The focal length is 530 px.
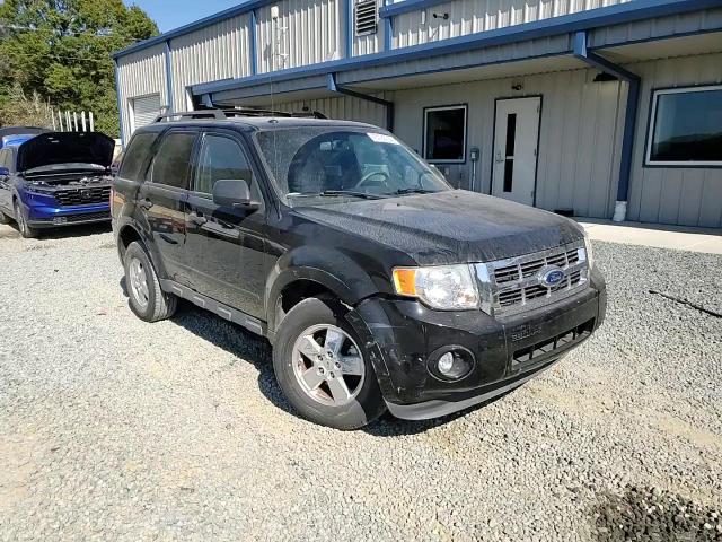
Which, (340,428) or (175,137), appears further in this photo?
(175,137)

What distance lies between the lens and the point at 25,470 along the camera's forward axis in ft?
9.07

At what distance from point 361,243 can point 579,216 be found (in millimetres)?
9374

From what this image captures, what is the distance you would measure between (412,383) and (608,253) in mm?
5856

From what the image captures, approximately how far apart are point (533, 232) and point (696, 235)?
7.22 metres

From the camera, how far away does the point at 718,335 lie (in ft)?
14.8

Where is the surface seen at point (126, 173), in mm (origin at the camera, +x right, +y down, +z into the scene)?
(-2336, -974, 5273)

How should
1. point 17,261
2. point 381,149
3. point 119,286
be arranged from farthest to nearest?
1. point 17,261
2. point 119,286
3. point 381,149

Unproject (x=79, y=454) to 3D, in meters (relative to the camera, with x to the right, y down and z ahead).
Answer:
(-1.55, 1.01, 2.90)

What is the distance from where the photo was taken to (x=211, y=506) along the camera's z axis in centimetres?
249

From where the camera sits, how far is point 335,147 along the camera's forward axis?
398cm

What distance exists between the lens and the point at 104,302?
19.2ft

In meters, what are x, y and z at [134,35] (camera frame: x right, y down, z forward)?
(-21.63, -22.49, 50.53)

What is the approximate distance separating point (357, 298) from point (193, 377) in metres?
1.75

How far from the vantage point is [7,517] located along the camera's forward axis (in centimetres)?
240

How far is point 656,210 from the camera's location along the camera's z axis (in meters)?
9.91

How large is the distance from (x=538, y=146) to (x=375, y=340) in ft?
32.8

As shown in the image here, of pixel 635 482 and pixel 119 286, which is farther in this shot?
pixel 119 286

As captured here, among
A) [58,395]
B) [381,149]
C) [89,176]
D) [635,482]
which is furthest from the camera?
[89,176]

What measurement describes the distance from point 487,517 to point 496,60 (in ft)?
29.5

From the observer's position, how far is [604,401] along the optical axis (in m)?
3.49

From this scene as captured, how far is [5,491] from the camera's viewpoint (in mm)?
2594

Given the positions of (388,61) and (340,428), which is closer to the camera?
(340,428)
